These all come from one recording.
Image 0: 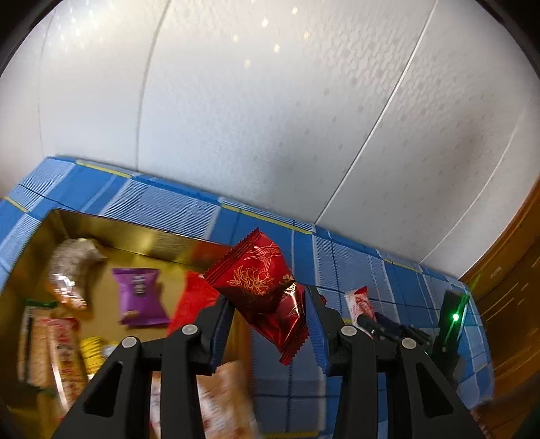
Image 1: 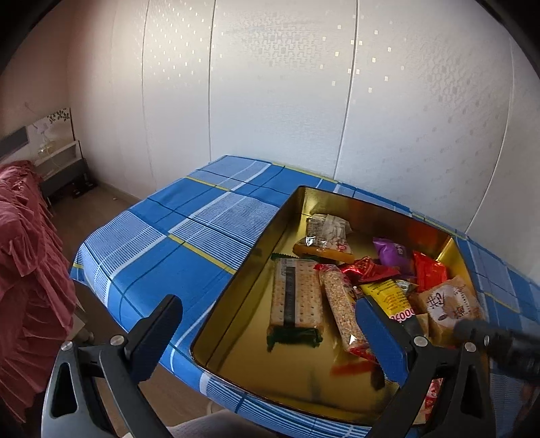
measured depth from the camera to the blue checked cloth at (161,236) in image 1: 277 mm
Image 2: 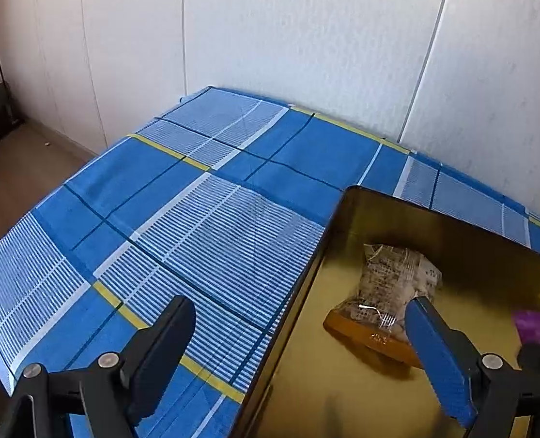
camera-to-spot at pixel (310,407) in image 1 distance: 127 mm
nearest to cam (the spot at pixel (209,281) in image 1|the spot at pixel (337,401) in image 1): the spot at pixel (337,401) in image 1
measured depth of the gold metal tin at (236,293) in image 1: 178 mm
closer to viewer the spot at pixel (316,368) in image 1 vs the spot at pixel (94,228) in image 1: the spot at pixel (316,368) in image 1
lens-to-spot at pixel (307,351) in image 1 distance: 169 mm
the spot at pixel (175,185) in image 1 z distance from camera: 397 mm
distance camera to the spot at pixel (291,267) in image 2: 222 mm
